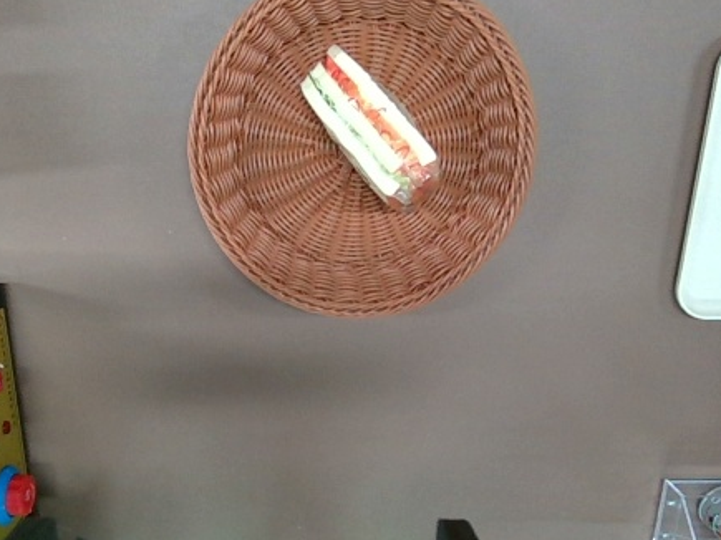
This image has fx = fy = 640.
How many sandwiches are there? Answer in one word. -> One
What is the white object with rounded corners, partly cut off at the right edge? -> A white tray
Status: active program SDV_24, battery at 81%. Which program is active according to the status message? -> The active program is SDV_24.
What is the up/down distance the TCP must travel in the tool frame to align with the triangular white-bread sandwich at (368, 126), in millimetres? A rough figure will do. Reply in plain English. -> You need 147 mm up.
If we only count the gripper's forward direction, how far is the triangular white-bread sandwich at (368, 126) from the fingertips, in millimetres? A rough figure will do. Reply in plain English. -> Approximately 363 mm.
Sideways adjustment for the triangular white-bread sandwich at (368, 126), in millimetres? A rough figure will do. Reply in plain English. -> 68 mm right.
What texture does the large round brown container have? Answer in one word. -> Woven
